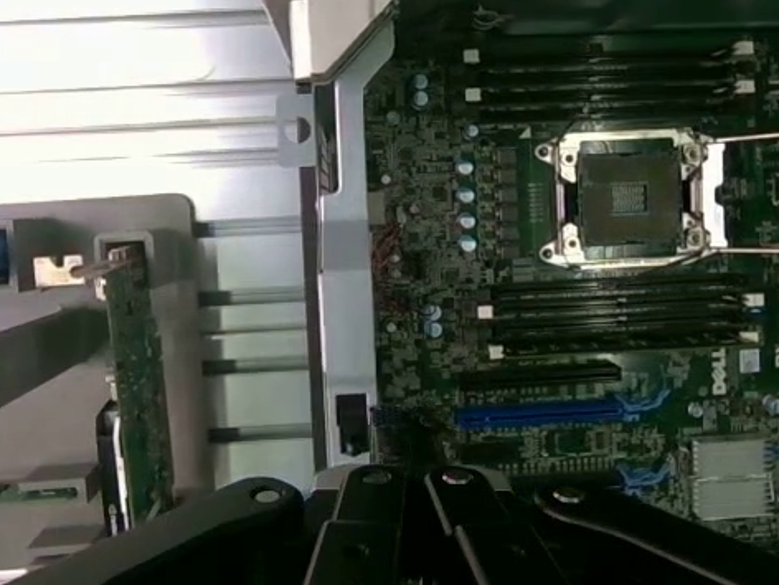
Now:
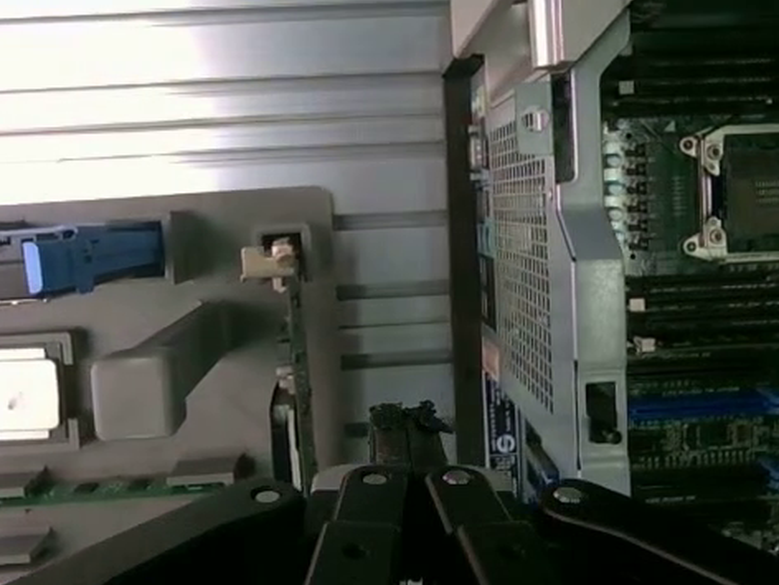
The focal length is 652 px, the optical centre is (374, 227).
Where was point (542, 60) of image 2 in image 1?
[297, 72]
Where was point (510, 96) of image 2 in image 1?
hidden
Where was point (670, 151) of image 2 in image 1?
[526, 158]
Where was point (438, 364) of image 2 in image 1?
[302, 370]
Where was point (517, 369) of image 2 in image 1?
hidden
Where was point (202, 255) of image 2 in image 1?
hidden
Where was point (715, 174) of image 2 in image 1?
[570, 181]
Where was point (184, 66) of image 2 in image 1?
[46, 75]
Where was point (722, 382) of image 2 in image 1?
[579, 389]
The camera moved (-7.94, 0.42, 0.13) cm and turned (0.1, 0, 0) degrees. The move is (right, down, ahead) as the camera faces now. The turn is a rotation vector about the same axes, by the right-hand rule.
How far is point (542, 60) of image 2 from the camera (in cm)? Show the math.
Match in image 1: (297, 72)
Lens distortion: small
Corrected for the turn = (297, 72) rotated by (-0.1, 0, 0) degrees = (297, 73)
Disparity in x = 297 - 542 = -245 px
Pixels from centre = 297 - 374 = -77 px
Depth = (focal length * move right - pixels from centre * move ahead) / disparity = (652 * (-7.94) - (-77) * 0.13) / (-245) = (-5176.88 - (-10.01)) / (-245) = -5166.87 / (-245) = 21.1 cm
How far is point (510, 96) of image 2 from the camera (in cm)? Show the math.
Match in image 1: hidden, so can't triangulate
Depth: about 26.8 cm
